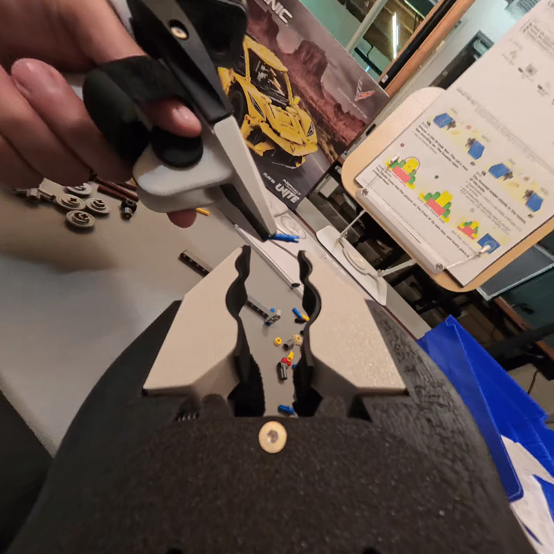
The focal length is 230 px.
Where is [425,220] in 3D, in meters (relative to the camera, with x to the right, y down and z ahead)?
(0.276, -0.106, 0.432)

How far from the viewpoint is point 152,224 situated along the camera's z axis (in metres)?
0.243

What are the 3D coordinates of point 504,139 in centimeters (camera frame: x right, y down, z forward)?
(39.9, -24.1, 40.7)

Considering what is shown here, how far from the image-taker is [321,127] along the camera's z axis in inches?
17.50

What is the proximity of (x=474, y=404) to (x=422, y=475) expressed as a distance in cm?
27.0

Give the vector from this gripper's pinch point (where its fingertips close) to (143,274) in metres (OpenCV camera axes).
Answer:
(-0.114, 0.013, 0.048)

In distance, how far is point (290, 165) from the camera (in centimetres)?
48.8

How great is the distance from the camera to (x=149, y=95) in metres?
0.099

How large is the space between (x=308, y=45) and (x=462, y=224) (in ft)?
1.348

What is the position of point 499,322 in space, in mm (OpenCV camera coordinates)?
(1504, 308, 1574)

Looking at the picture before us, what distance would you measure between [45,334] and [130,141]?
121mm

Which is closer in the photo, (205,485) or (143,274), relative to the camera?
(205,485)

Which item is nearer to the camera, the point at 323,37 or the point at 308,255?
the point at 308,255

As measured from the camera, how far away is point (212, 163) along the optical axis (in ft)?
0.413

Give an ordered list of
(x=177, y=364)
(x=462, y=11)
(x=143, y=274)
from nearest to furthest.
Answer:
(x=177, y=364), (x=143, y=274), (x=462, y=11)

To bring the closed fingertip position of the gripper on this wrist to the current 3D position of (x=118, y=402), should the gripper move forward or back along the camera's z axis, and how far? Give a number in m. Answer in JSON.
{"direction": "back", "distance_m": 0.092}

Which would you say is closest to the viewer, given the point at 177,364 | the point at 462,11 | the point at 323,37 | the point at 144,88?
the point at 177,364

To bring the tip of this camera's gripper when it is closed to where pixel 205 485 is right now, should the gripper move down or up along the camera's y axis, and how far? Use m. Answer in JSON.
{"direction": "down", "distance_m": 0.054}

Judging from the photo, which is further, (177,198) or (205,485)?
(177,198)

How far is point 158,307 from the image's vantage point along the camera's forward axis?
190mm

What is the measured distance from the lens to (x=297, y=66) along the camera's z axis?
1.344 ft

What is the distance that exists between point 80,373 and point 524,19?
0.788 meters

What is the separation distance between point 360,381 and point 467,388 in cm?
28.1

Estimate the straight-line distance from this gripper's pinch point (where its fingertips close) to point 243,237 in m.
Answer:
0.194

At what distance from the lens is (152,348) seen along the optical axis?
0.074 m

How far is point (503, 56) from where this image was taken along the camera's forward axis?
406mm

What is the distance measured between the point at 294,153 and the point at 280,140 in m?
0.038
